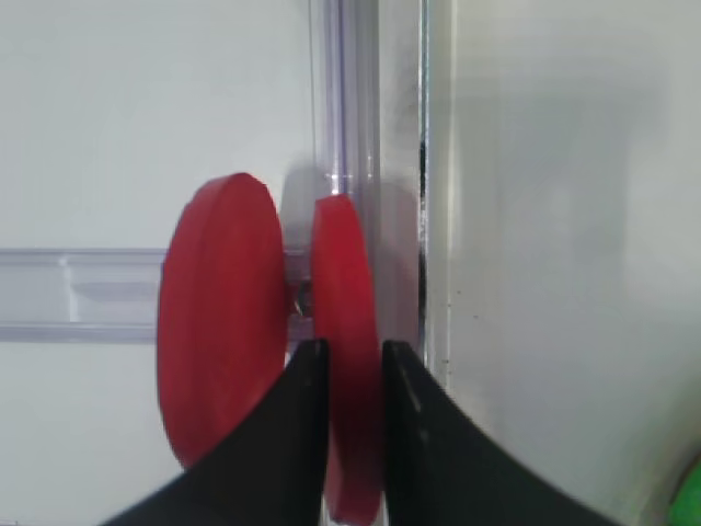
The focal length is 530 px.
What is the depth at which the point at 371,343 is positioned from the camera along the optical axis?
0.105m

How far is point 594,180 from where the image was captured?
171 millimetres

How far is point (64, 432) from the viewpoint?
0.684 feet

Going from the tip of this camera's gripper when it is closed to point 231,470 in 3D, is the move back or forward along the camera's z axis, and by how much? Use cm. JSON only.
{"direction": "back", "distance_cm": 5.2}

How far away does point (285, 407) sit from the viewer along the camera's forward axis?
0.286ft

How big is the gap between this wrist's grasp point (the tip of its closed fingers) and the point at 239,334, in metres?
0.031

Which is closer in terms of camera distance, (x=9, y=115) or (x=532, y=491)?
(x=532, y=491)

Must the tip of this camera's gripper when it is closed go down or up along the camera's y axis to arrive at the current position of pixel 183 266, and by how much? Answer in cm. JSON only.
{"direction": "up", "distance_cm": 2.2}

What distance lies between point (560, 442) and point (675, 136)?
0.349 feet

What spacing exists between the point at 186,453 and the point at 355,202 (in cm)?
9.7

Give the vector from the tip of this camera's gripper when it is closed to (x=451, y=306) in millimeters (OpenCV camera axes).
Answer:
(33, -5, 62)

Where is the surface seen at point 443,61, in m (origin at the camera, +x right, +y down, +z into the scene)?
(0.029, -0.056, 0.172)

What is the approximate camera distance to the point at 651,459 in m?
0.182

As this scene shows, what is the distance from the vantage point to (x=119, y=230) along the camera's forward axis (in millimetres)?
194

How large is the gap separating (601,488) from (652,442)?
0.077 ft

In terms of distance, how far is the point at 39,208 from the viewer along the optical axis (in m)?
0.196

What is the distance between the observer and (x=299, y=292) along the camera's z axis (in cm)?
18.6

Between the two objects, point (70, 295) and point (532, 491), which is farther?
point (70, 295)

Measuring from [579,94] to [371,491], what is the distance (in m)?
0.131

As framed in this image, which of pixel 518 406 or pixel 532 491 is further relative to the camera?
pixel 518 406

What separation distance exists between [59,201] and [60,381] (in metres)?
0.069

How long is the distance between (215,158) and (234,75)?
2.9cm

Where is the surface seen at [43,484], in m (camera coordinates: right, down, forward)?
(-0.122, 0.097, 0.213)

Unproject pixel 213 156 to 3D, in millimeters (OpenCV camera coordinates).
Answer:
(-48, -29, 187)

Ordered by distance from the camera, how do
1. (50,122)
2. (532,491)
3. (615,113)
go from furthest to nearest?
(50,122), (615,113), (532,491)

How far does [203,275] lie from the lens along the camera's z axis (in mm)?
111

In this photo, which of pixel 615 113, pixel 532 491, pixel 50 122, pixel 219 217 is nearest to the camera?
pixel 532 491
